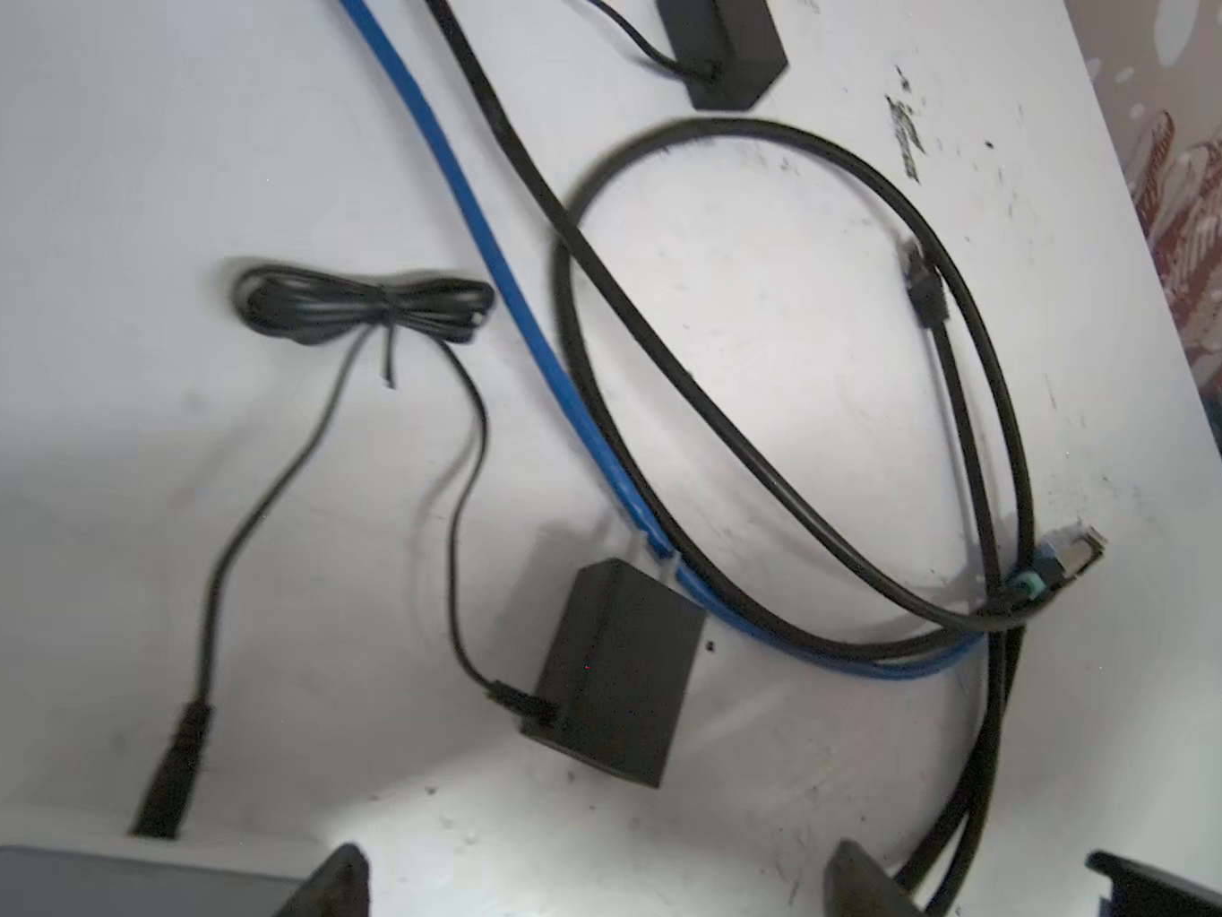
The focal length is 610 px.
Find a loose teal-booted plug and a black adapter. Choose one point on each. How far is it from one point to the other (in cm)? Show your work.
Loose teal-booted plug: pixel (1077, 549), depth ≈ 29.8 cm
Black adapter: pixel (611, 670), depth ≈ 15.8 cm
Offset across the image ≈ 23.5 cm
Depth offset = 29.8 - 15.8 = 14.0 cm
Total distance = sqrt(offset across the image^2 + depth offset^2) = sqrt(23.5^2 + 14.0^2) = 27.4 cm
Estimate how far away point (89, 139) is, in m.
0.147
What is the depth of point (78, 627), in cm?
12.9
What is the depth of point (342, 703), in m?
0.150
